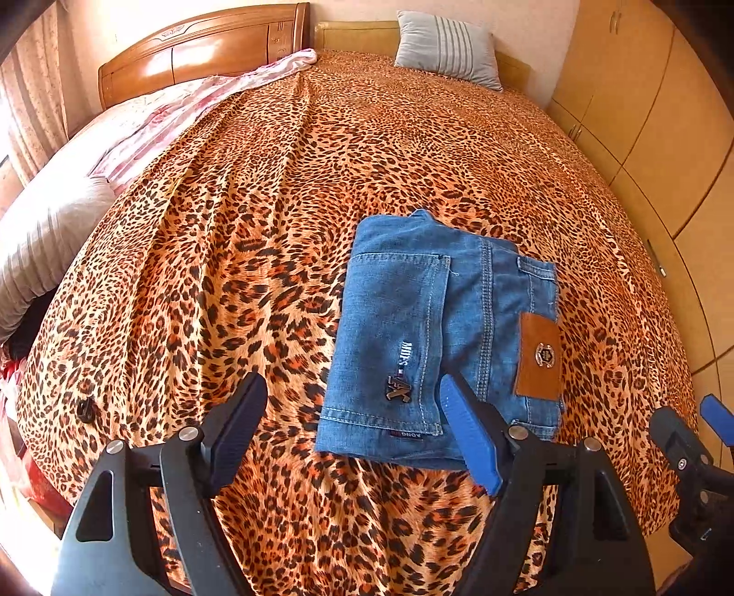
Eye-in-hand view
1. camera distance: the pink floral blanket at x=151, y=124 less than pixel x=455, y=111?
no
